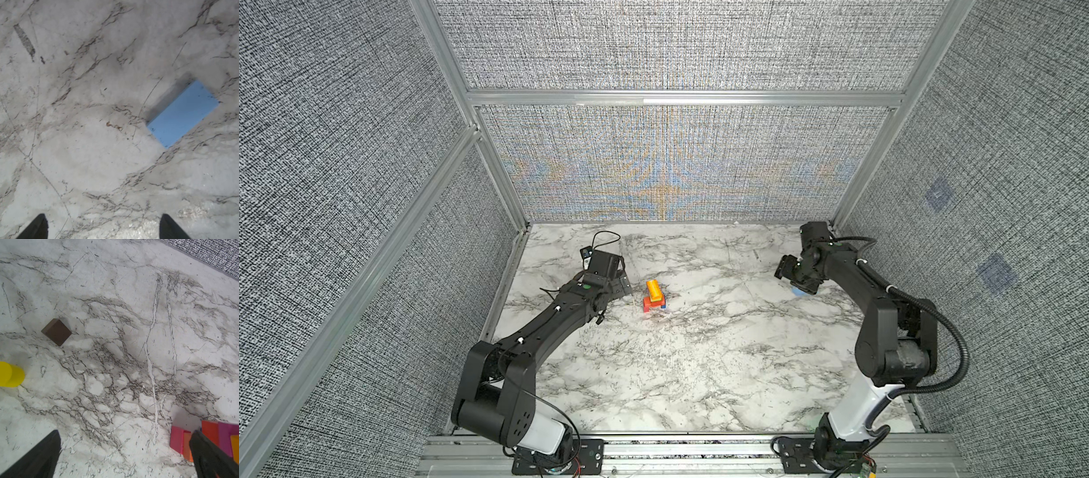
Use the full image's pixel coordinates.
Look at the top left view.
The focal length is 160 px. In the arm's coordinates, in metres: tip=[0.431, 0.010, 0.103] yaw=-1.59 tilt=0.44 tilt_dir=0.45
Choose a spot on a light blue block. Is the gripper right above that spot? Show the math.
Light blue block: pixel (183, 114)
Where the gripper would land: (118, 174)
Offset right in the picture ≈ 0.062 m
Offset up in the picture ≈ 0.063 m
Picture right, in the arm's axes = (cos(yaw), sin(yaw)) = (cos(-1.59), sin(-1.59)) = (-0.019, -1.000)
Picture up, in the arm's axes = (-sin(yaw), cos(yaw)) = (1.000, -0.019)
Move = offset right × picture right + offset up × picture up = 0.062 × (-0.019, -1.000) + 0.063 × (1.000, -0.019) = (0.062, -0.063) m
New position = tip + move = (0.431, 0.010) + (0.062, -0.063) = (0.493, -0.053) m
Distance to move = √(0.062² + (-0.063)²) = 0.088 m
Lined up (within 0.02 m)? 0.088 ≥ 0.02, so no
